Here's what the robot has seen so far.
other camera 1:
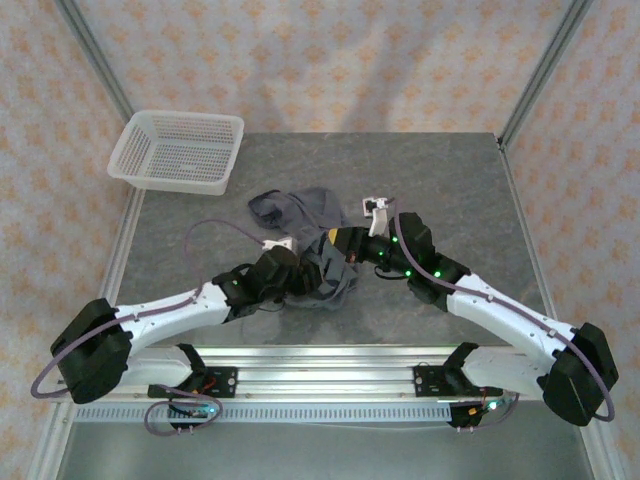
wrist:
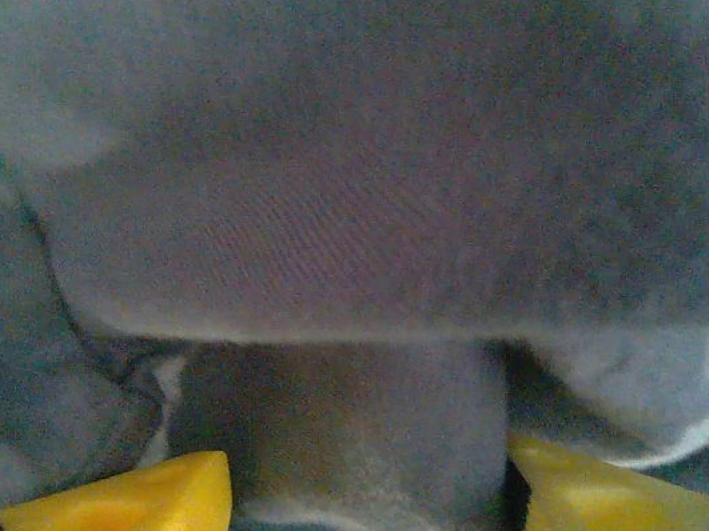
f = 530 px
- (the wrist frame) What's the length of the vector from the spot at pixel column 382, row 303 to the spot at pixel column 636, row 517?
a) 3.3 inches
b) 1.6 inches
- b
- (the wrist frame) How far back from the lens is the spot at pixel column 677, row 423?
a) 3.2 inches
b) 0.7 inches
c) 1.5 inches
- a
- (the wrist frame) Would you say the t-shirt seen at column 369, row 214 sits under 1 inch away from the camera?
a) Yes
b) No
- b
